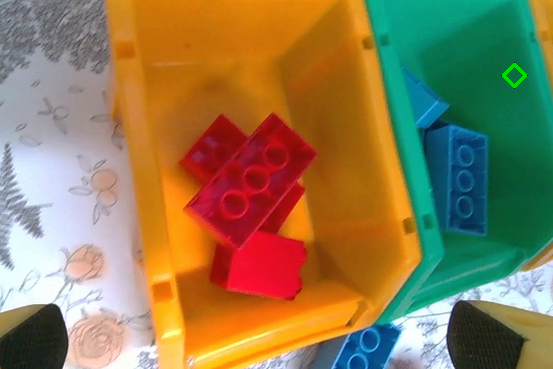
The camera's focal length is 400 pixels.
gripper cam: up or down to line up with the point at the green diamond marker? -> up
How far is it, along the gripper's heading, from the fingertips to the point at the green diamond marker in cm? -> about 17.2cm
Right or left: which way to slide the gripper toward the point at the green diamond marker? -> right
